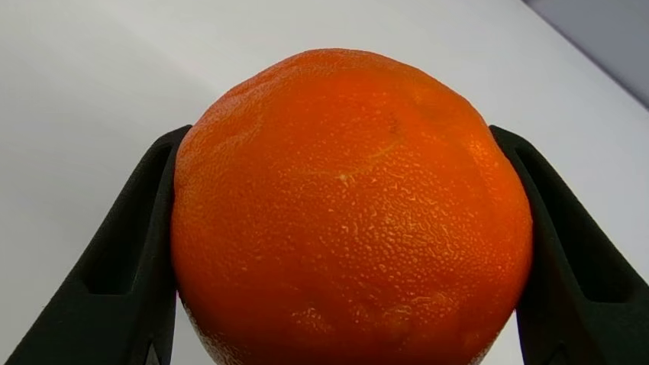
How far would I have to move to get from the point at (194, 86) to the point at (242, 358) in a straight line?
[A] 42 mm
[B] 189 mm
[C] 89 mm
B
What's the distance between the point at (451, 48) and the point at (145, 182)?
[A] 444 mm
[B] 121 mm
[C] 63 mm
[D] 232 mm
D
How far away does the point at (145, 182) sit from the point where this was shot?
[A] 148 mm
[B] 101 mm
B
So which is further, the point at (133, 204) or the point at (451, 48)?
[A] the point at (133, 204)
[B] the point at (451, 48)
B
